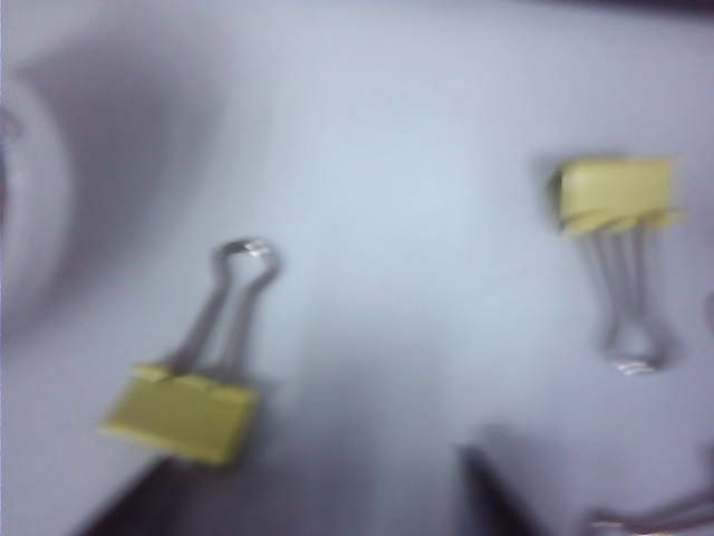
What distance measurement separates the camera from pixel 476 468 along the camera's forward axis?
0.290ft

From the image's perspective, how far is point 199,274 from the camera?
119 mm

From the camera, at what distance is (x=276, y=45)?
128mm

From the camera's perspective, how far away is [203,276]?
0.12m

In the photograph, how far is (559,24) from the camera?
129mm

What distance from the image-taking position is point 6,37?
0.416 ft

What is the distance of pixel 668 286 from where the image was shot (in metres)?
0.12

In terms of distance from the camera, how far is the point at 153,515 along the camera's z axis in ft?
0.28
